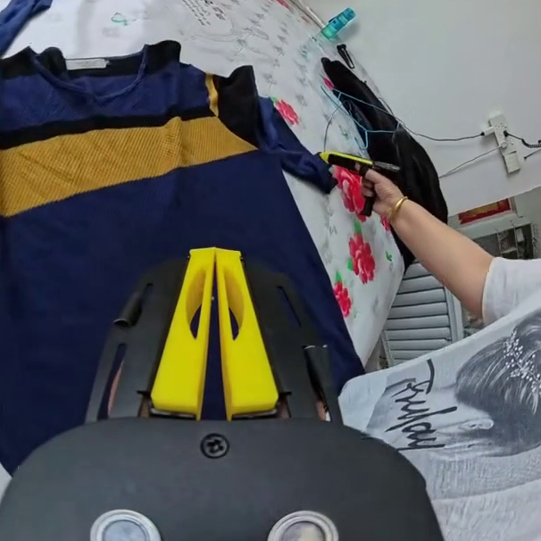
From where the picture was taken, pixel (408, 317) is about 189cm away.
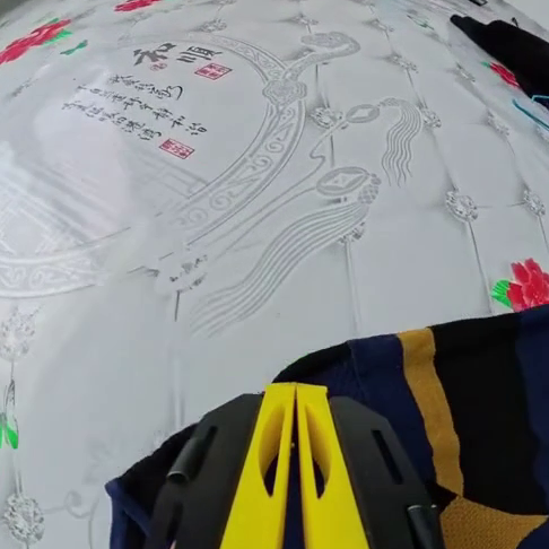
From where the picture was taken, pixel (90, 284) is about 20cm away.
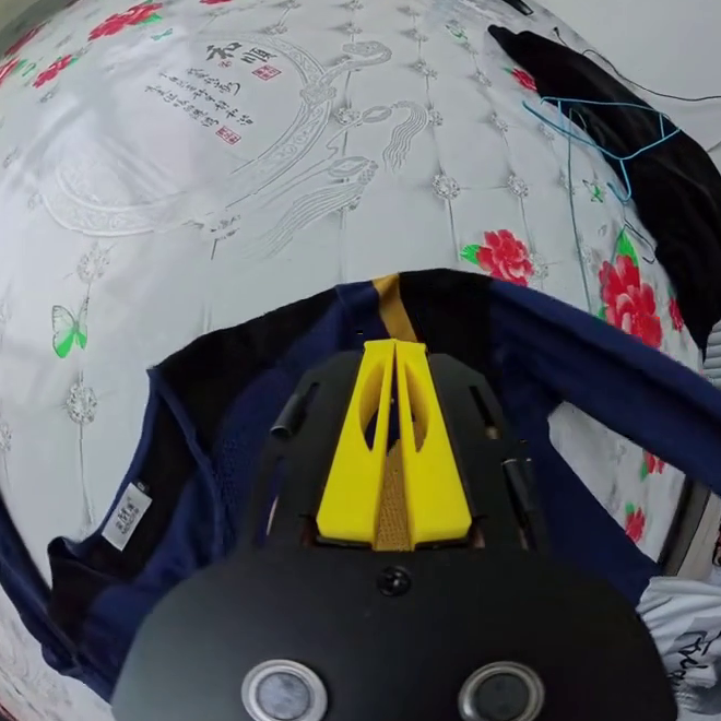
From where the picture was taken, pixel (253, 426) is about 22cm away.
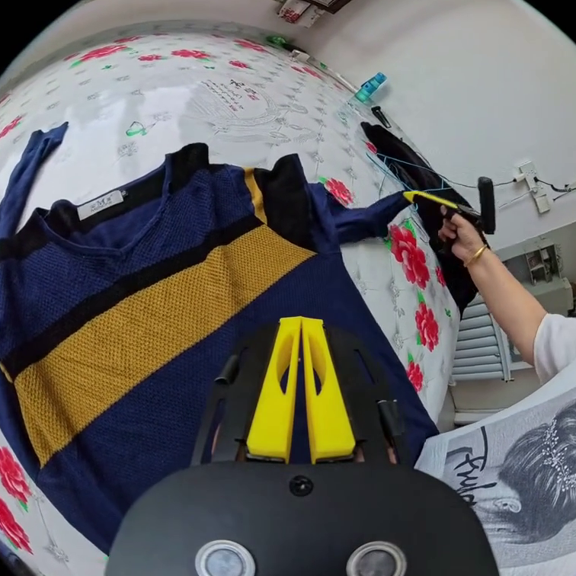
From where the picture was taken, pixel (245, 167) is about 36cm away.
